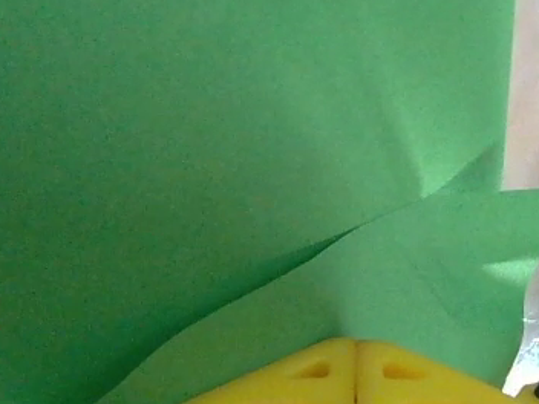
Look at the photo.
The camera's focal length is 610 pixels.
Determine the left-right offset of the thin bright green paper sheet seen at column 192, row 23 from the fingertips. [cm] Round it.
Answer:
2 left
